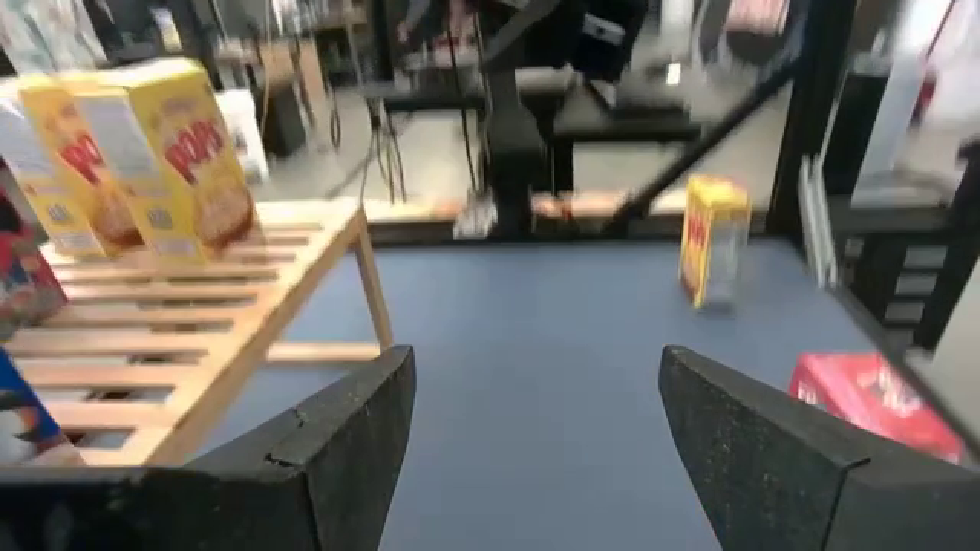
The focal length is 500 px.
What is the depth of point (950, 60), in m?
3.212
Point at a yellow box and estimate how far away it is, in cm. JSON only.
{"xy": [49, 147], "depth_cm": 32.6}
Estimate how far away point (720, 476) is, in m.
0.083
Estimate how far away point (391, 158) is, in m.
1.320
